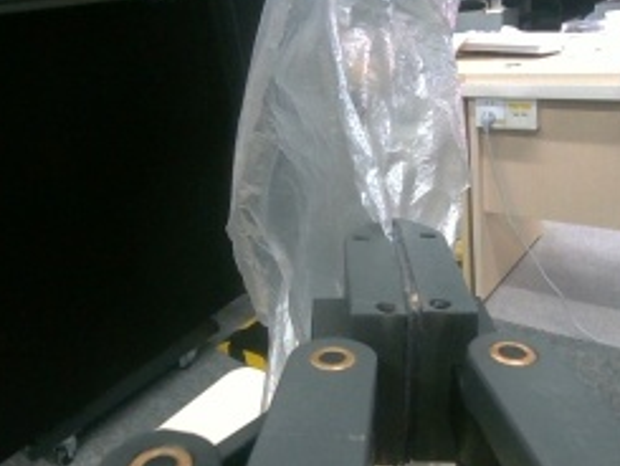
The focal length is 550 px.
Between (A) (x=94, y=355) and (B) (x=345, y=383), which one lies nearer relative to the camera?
(B) (x=345, y=383)

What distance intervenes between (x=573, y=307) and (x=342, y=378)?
183.2 centimetres

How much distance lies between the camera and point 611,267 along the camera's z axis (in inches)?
73.43

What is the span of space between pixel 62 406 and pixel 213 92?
0.890 meters

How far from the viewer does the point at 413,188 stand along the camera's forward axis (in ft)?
0.418

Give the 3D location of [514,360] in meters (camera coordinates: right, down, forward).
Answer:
(0.026, 0.016, 0.069)

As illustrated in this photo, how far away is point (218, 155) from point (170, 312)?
46.8cm

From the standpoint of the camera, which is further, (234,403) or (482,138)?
(482,138)

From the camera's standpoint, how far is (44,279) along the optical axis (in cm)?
128.5

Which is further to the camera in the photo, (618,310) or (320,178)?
(618,310)

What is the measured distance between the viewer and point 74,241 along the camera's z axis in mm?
1320

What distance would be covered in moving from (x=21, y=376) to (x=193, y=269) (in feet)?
1.673

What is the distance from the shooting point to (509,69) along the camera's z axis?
145.0cm

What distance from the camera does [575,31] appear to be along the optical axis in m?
1.654

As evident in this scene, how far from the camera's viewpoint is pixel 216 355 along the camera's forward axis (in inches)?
70.21

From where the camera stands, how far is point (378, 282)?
0.089 metres

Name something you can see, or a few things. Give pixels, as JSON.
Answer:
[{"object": "bag", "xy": [347, 112]}]

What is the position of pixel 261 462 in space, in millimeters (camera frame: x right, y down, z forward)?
(-5, 22, 54)
